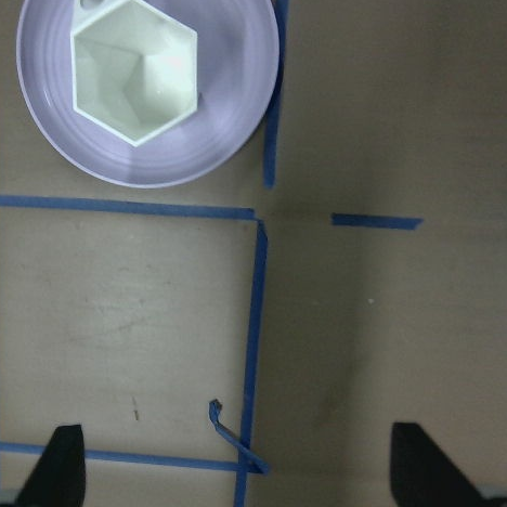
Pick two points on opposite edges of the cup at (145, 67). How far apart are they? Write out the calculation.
True span ≈ 9.6 cm
Opposite edges: (73, 67), (196, 67)
Span in pixels = 196 - 73 = 123 px
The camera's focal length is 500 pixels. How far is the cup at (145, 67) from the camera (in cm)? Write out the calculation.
Distance = focal length · true span / span in pixels = 500 · 9.6 / 123 = 39.0 cm
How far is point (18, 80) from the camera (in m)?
0.414
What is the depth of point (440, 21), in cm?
38.3
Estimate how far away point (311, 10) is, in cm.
38.7
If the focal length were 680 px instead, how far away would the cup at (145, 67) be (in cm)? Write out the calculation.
Distance = focal length · true span / span in pixels = 680 · 9.6 / 123 = 53.1 cm
